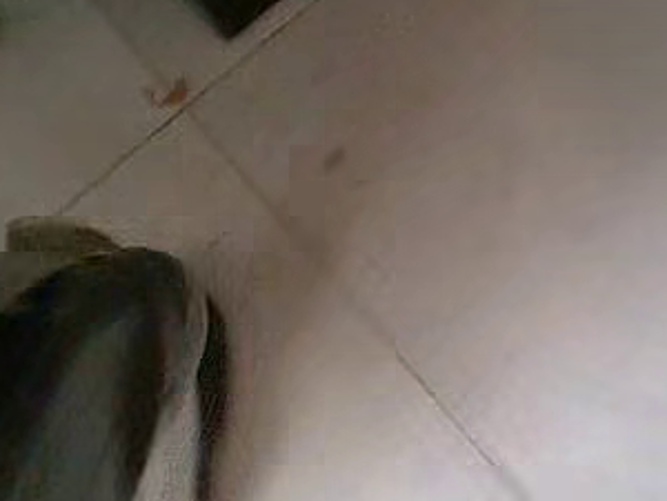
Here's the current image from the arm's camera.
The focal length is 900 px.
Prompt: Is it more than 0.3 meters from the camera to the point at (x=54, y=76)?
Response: Yes

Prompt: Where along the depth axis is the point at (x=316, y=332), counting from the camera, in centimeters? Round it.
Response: 62

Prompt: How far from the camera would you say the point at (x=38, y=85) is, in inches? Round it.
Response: 23

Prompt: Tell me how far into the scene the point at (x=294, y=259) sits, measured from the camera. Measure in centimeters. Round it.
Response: 61

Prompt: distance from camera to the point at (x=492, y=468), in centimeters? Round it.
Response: 63

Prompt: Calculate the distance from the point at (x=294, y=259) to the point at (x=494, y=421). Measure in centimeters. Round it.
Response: 18

